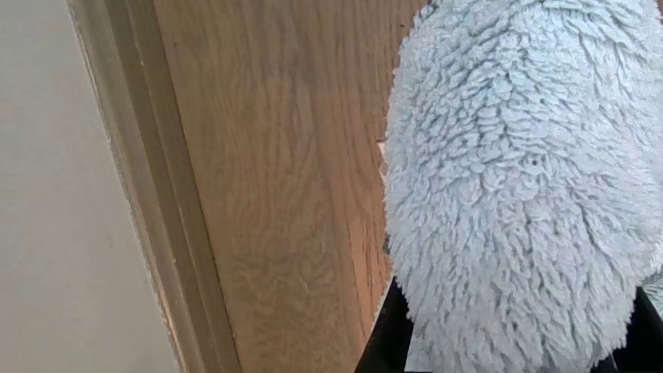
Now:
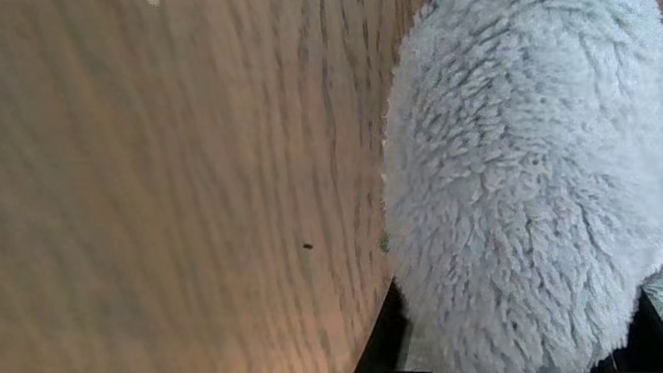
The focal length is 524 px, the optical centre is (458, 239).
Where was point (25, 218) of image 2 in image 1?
[275, 16]
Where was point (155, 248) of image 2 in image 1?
[329, 35]
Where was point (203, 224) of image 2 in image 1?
[354, 21]
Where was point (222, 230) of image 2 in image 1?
[362, 25]
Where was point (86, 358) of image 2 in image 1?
[282, 106]
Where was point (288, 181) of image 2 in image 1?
out of view
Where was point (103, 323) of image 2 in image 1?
[295, 83]
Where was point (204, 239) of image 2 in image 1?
[353, 30]
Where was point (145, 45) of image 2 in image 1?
out of view
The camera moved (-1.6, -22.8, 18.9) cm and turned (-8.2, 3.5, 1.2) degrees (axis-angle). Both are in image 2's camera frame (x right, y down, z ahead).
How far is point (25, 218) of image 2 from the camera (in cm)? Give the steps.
Match in image 1: (275, 16)
Lens distortion: small
Without the rotation = (275, 16) rotated by (8.2, -3.5, -1.2) degrees = (216, -81)
Shift in y = -81 - 218 = -299 px
Pixels from centre = -81 - 239 = -320 px
Depth = (focal length * move down - pixels from centre * move ahead) / shift = (524 * (-22.8) - (-320) * 18.9) / (-299) = (-11947.2 - (-6048)) / (-299) = -5899.2 / (-299) = 19.7 cm
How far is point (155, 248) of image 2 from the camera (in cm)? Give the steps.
Match in image 1: (329, 35)
Lens distortion: small
Without the rotation = (329, 35) rotated by (8.2, -3.5, -1.2) degrees = (278, -58)
Shift in y = -58 - 248 = -306 px
Pixels from centre = -58 - 239 = -297 px
Depth = (focal length * move down - pixels from centre * move ahead) / shift = (524 * (-22.8) - (-297) * 18.9) / (-306) = (-11947.2 - (-5613.3)) / (-306) = -6333.9 / (-306) = 20.7 cm
